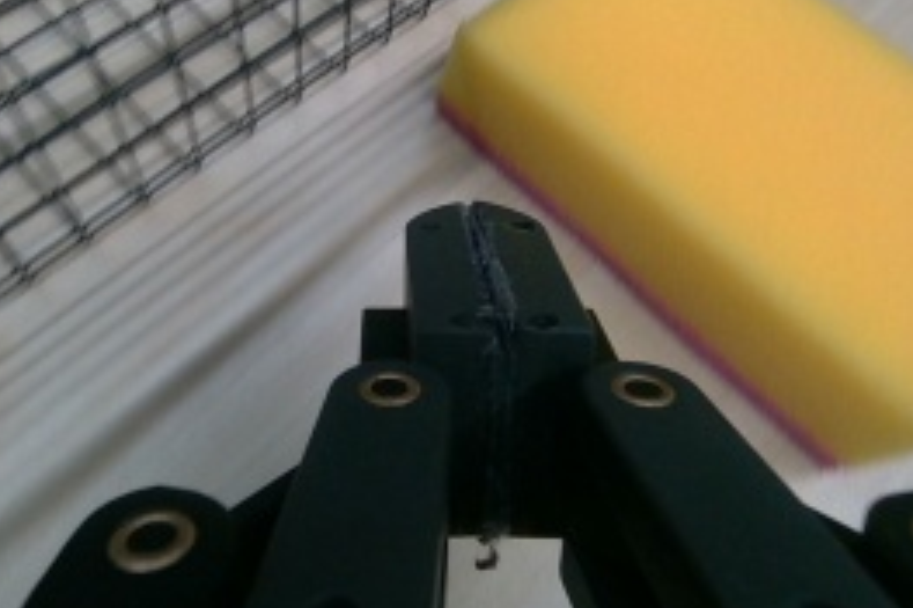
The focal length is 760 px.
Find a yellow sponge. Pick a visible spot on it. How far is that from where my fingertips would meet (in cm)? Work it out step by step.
Where the fingertips would meet: at (467, 265), depth ≈ 11.4 cm
Yellow sponge: at (827, 213), depth ≈ 13.4 cm
Forward = object depth - fingertip depth = 13.4 - 11.4 = 2.0 cm
Right of the fingertips ≈ 6.6 cm
Down from the fingertips ≈ -0.8 cm
Distance = √(forward² + right² + down²) = √(2.0² + 6.6² + (-0.8)²) = 6.9 cm
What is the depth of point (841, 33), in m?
0.155
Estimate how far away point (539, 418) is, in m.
0.079
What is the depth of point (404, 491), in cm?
5.7
